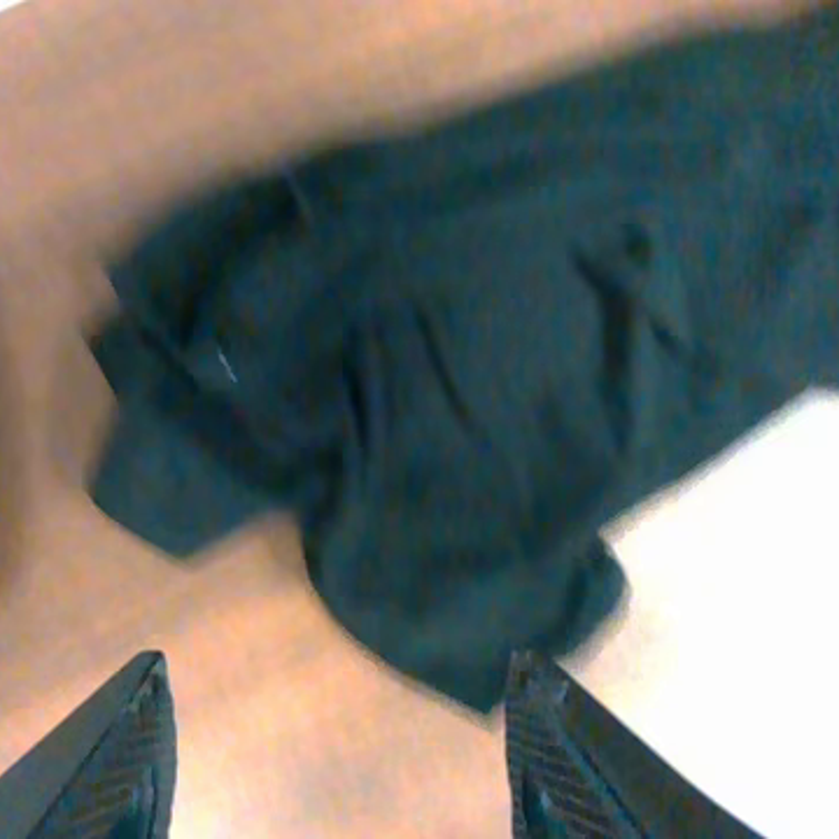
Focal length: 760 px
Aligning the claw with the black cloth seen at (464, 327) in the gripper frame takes 7.2 cm to the right and 7.8 cm down.
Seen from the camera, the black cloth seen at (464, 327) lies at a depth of 45.7 cm.
